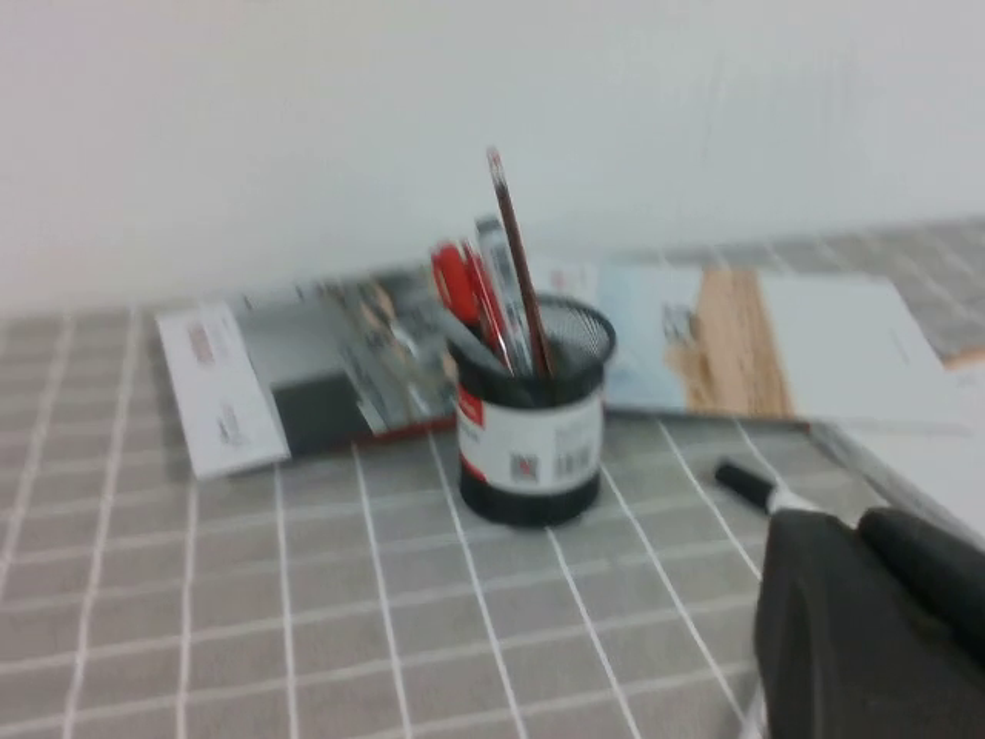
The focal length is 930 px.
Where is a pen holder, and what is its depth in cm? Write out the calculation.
Location: (528, 430)
Edge pixels: (457, 412), (602, 412)
Size in pixels = 602 - 457 = 145 px
Physical size: about 7.8 cm
Distance = focal length * physical size / size in pixels = 930 * 7.8 / 145 = 50.0 cm
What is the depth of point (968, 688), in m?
0.07
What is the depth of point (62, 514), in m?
0.54
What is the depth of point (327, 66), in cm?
66.9
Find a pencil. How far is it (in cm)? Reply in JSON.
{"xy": [539, 342], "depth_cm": 50.7}
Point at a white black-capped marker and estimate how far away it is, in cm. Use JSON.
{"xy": [754, 488], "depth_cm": 52.9}
